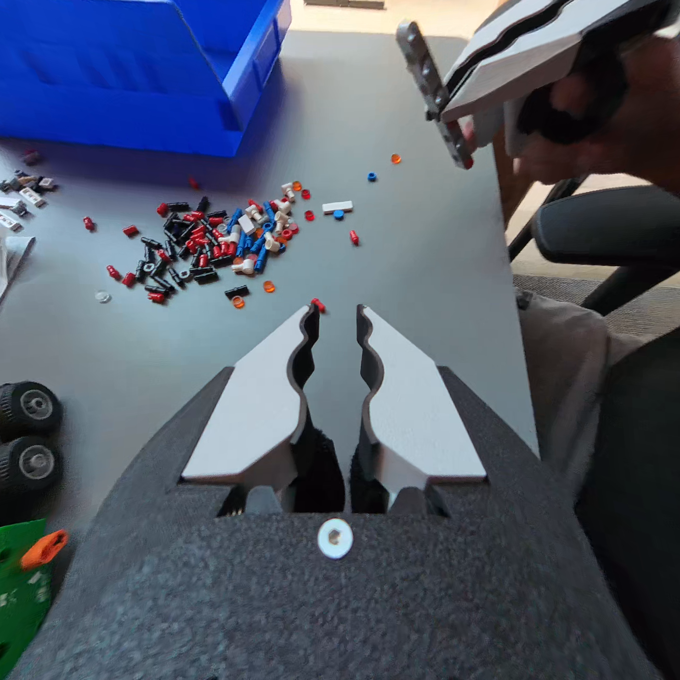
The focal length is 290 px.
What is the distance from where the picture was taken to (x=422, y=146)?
26.8cm

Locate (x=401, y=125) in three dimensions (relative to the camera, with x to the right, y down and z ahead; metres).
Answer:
(0.060, -0.211, 0.280)

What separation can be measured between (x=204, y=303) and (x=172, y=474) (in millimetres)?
161

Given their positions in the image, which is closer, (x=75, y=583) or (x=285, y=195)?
(x=75, y=583)

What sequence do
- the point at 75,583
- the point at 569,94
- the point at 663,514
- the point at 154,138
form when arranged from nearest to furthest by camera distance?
1. the point at 75,583
2. the point at 569,94
3. the point at 663,514
4. the point at 154,138

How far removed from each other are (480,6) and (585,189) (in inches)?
72.24

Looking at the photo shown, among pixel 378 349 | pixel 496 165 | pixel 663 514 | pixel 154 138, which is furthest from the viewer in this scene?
pixel 496 165

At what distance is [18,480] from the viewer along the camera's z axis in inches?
5.41

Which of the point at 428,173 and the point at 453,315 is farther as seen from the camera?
the point at 428,173

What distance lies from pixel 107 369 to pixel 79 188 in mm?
182

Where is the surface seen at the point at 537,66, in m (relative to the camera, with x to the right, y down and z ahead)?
(0.095, -0.131, 0.136)

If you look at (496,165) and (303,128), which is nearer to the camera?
(303,128)

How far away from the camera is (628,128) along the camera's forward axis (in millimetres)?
189

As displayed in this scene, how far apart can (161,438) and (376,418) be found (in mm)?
55

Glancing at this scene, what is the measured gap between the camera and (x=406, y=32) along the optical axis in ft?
0.396

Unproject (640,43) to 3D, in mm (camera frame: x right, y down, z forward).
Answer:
(160, -158, 152)

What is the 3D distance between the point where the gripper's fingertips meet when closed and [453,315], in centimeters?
9.0

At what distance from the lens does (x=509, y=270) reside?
21.1 cm

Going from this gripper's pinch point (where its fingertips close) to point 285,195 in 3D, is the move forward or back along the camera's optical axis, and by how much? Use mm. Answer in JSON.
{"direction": "forward", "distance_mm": 91}

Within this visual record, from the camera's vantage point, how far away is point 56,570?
143 mm

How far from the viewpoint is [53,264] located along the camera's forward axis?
218 millimetres

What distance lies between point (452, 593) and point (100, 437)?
0.663ft

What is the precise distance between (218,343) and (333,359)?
7.8 centimetres

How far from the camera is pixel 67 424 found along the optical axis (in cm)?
17.1

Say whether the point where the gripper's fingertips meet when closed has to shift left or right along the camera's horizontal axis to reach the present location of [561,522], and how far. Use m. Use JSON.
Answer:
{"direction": "right", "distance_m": 0.043}

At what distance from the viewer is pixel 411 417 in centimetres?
7.7

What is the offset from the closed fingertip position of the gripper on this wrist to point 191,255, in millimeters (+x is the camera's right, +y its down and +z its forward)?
(-114, -51, 68)
